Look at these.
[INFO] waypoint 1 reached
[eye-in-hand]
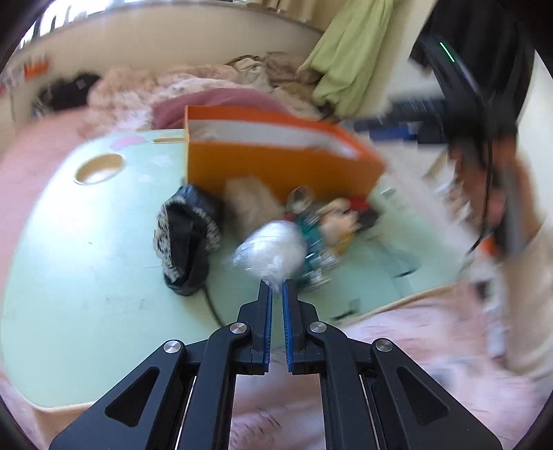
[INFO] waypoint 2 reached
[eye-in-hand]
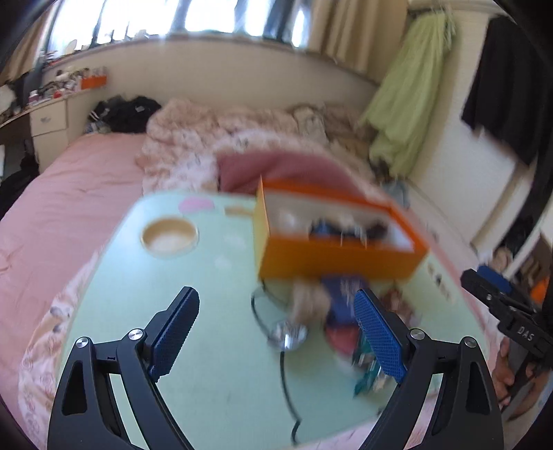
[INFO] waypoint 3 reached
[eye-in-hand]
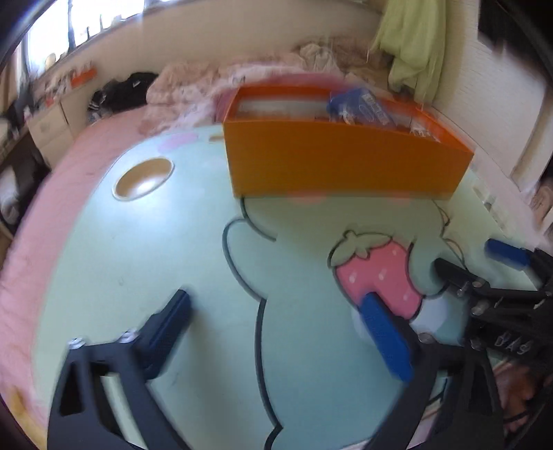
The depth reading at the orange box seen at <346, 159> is 140mm.
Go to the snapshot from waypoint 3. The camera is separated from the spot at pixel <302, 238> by 136mm.
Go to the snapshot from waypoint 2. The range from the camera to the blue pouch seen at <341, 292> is 235mm.
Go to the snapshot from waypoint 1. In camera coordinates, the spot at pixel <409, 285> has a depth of 192mm.
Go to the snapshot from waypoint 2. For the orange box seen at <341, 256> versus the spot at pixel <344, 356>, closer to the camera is the spot at pixel <344, 356>.
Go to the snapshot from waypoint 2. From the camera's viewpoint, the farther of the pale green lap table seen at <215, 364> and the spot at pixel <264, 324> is the spot at pixel <264, 324>.
